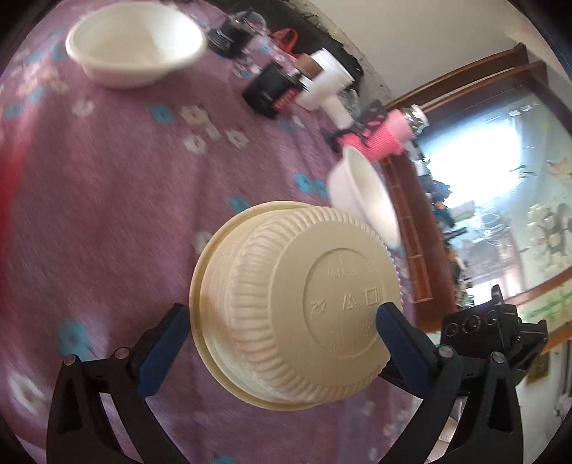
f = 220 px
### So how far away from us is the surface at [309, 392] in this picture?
3.2 in.

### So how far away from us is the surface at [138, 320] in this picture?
3.6 in.

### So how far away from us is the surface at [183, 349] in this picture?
4.1 in.

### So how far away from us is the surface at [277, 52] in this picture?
14.2 in.

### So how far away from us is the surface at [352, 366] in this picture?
3.7 in.

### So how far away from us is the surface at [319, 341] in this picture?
3.6 in.

